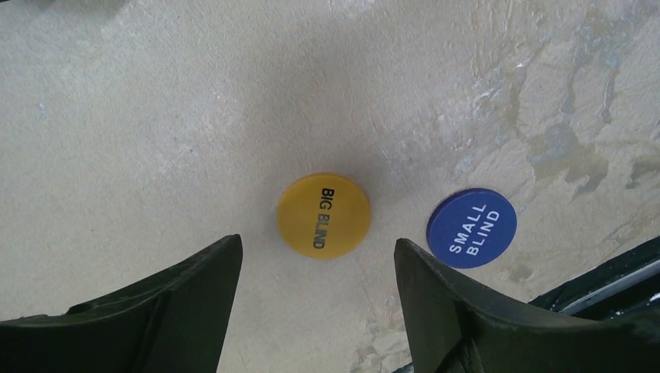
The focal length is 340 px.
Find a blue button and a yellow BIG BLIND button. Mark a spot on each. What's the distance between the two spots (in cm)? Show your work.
Blue button: pixel (473, 221), depth ≈ 17.6 cm
Yellow BIG BLIND button: pixel (324, 210), depth ≈ 16.8 cm
Offset in the image plane ≈ 7.9 cm
Depth offset = 17.6 − 16.8 = 0.8 cm
Straight-line distance = √(offset in the image plane² + depth offset²) = √(7.9² + 0.8²) = 7.9 cm
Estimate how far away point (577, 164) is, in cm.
17.0
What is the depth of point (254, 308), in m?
0.195
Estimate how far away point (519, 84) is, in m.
0.152
